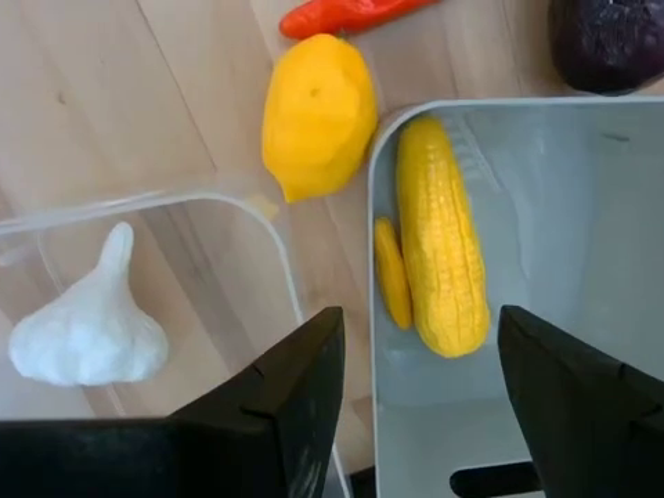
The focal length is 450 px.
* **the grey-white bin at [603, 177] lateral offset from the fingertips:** Right 10 centimeters
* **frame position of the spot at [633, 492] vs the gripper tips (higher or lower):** Lower
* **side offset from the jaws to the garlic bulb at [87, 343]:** Left 13 centimeters
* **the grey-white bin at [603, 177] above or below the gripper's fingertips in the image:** Above
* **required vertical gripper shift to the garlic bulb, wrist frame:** Down 4 centimeters
